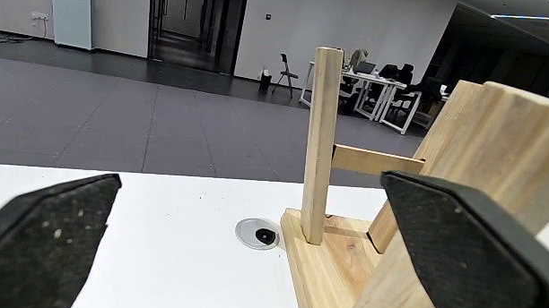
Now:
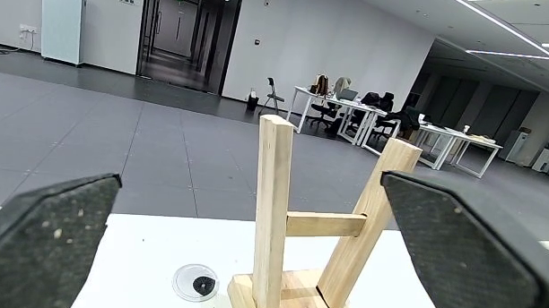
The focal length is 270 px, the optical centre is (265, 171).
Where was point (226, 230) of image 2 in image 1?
[273, 190]
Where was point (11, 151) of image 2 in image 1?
[38, 136]
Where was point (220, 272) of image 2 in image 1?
[276, 226]
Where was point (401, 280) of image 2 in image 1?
hidden
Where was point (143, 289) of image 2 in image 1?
[210, 239]
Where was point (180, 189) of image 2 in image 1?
[202, 168]
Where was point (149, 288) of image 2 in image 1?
[214, 239]
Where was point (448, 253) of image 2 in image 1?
on the gripper
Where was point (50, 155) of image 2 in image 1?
[75, 138]
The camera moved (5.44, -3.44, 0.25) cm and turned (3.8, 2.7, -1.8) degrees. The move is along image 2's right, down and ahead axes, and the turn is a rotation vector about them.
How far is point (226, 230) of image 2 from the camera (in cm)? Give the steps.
In image 1: (273, 190)
Lens distortion: small
With the camera's turn undone = (273, 190) rotated by (-3.8, -2.7, 1.8) degrees = (259, 208)
Shift in x = 259 - 226 = 33 px
Pixels from centre = 259 - 265 = -6 px
Depth = (focal length * move right - pixels from centre * move ahead) / shift = (270 * 5.44 - (-6) * 0.25) / 33 = (1468.8 - (-1.5)) / 33 = 1470.3 / 33 = 44.6 cm
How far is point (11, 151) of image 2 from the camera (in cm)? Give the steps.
In image 1: (38, 136)
Lens distortion: small
With the camera's turn undone = (38, 136) rotated by (-3.8, -2.7, 1.8) degrees = (18, 145)
Shift in x = 18 - 11 = 7 px, too small to triangulate
Depth: about 172.0 cm
